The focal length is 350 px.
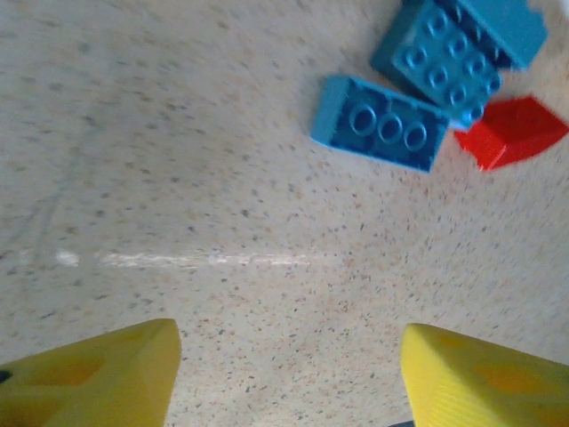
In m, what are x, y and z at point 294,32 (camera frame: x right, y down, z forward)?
(0.005, -0.081, 0.154)

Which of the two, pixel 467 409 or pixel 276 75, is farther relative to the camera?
pixel 276 75

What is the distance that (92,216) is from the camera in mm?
153

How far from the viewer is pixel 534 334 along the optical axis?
1.076ft

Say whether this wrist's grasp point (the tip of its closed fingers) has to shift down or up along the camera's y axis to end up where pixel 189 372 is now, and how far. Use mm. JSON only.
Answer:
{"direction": "down", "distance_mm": 60}

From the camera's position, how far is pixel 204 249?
0.583ft

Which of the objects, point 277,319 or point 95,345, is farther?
point 277,319

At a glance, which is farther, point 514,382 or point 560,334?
point 560,334

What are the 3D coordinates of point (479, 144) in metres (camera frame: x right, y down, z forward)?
(0.107, -0.038, 0.189)

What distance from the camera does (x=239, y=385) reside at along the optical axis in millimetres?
222

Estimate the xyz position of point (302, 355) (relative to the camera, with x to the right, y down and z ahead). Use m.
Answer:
(0.012, 0.095, 0.231)

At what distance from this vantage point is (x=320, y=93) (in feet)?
0.55

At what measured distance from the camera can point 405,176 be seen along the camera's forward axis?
205 millimetres

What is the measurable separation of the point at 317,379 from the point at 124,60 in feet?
0.74

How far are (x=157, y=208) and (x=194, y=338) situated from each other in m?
0.08

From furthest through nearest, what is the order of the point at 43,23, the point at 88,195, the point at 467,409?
the point at 88,195
the point at 43,23
the point at 467,409

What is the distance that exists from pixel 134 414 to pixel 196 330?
0.13m

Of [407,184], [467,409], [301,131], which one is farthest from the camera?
[407,184]

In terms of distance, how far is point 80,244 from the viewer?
0.16m

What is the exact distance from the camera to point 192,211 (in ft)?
0.55

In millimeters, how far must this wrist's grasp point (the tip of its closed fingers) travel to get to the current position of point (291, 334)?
134

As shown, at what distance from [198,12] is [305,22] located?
0.153 ft

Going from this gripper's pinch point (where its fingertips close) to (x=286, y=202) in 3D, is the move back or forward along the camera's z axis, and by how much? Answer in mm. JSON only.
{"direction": "forward", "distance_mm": 91}

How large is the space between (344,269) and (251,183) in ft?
0.28

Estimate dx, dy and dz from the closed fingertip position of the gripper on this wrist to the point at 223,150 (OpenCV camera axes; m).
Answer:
(-0.030, -0.063, 0.069)

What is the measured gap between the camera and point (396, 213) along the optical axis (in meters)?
0.21

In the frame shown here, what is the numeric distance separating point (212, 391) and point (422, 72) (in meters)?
0.22
